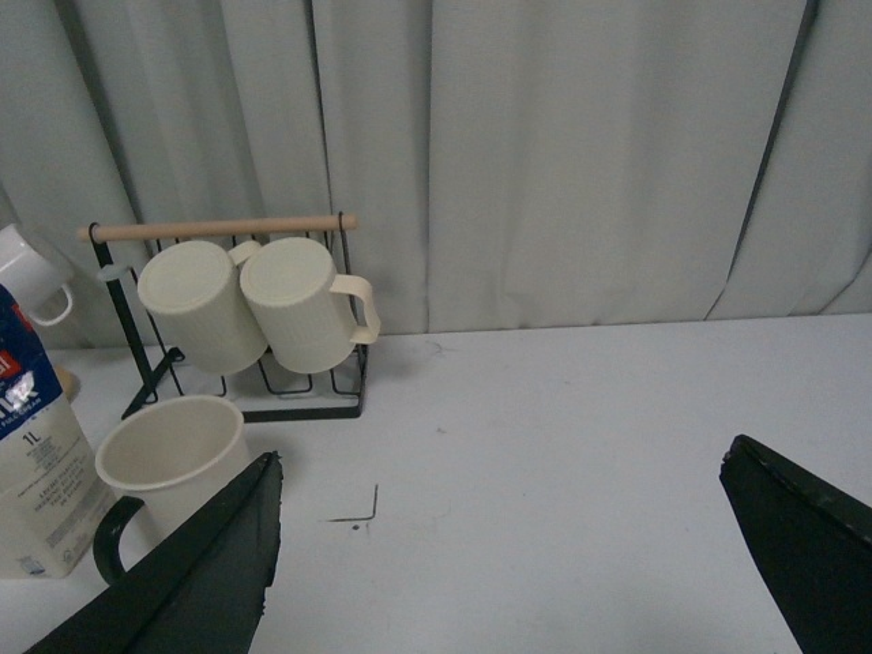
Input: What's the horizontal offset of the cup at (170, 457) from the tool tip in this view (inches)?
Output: 8.3 inches to the left
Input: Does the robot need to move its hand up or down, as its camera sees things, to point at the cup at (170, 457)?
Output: Down
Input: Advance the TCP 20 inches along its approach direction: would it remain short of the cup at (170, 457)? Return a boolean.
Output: False
